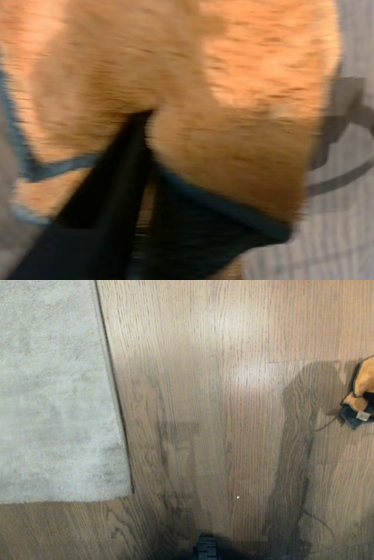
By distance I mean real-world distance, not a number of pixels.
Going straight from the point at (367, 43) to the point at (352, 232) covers 10.4 cm.
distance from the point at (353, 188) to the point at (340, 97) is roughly 5.2 cm
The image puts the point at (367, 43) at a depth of 11.9 cm.
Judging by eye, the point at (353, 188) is 16.0 cm from the camera.
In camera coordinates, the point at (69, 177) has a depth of 12.2 cm.
